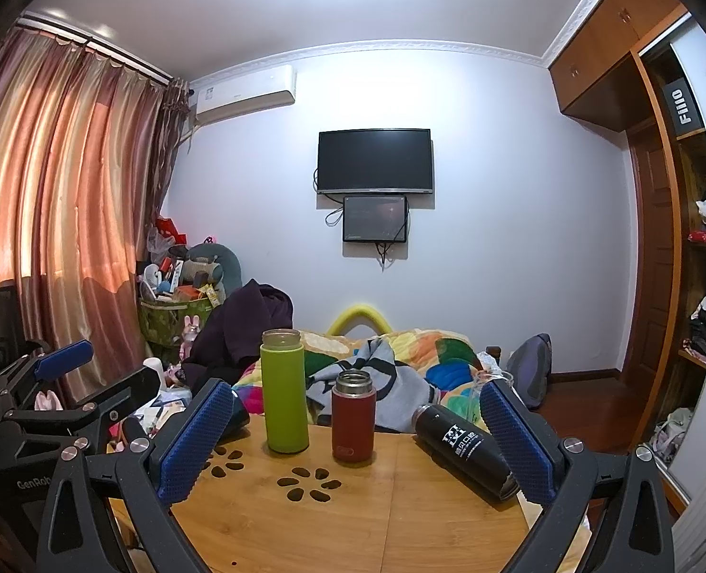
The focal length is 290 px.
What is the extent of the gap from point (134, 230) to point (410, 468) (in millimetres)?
2290

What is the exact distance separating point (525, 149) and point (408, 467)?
205.3 cm

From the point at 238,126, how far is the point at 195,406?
2.39 meters

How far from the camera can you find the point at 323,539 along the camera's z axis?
21.1 centimetres

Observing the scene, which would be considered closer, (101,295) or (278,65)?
(101,295)

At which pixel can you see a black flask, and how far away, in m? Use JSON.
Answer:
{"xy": [465, 448], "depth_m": 0.309}

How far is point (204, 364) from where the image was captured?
3.432 ft

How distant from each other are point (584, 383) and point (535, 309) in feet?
2.72

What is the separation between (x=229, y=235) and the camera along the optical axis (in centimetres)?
201.1

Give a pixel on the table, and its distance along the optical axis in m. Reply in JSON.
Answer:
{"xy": [360, 517], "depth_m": 0.247}

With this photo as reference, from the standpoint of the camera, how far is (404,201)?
5.679 feet

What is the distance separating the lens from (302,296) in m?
1.97

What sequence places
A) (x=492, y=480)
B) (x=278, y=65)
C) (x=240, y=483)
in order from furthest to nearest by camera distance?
(x=278, y=65) > (x=240, y=483) > (x=492, y=480)

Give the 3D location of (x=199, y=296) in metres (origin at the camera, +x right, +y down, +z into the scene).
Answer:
(-0.975, 0.055, 1.692)

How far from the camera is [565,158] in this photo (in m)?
1.54

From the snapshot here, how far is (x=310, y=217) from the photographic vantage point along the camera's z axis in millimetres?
1902

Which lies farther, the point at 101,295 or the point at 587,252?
the point at 587,252

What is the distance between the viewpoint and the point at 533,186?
1.62 m

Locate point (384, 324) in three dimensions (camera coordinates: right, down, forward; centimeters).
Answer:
(20.5, 24.6, 189.1)
